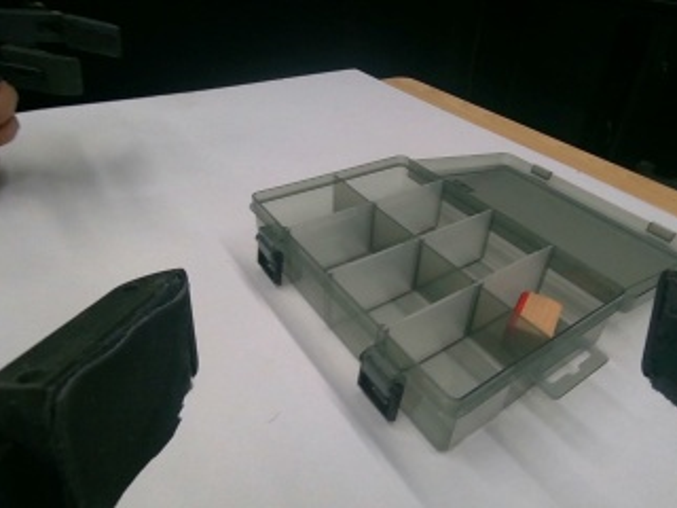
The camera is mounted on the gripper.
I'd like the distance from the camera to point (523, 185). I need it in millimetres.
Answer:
401 millimetres
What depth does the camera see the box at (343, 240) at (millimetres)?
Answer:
306 millimetres
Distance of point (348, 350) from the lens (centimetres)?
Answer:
25.6 centimetres
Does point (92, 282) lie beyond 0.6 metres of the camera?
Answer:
nope
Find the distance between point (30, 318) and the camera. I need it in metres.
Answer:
0.275 metres
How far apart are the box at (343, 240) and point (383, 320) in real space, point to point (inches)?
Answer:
2.5 inches
